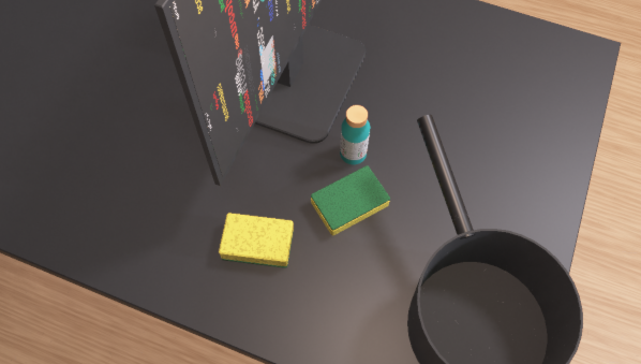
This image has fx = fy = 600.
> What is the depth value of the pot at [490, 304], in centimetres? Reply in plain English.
Looking through the camera, the pot at [490, 304] is about 84.2 cm away.
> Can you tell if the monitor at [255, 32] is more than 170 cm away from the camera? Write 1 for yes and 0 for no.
0
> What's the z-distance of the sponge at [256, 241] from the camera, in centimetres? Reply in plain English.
The sponge at [256, 241] has a depth from the camera of 85.6 cm.
